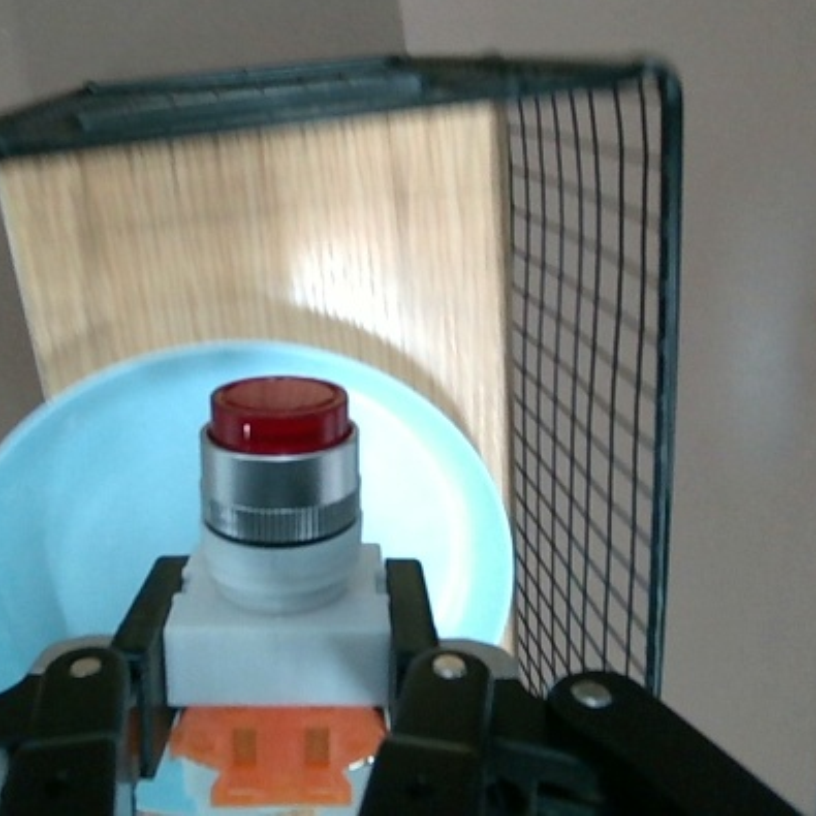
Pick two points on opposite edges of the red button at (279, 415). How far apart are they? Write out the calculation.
Physical size ≈ 2.3 cm
Edges: (211, 415), (348, 415)
Apparent size = 348 - 211 = 137 px
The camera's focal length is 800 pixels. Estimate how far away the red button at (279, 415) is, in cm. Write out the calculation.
Depth = focal length * physical size / apparent size = 800 * 2.3 / 137 = 13.4 cm
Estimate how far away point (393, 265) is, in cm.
25.6
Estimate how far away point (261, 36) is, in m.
0.376
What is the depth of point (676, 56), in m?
0.405
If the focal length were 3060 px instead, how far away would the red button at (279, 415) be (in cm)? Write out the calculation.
Depth = focal length * physical size / apparent size = 3060 * 2.3 / 137 = 51.4 cm
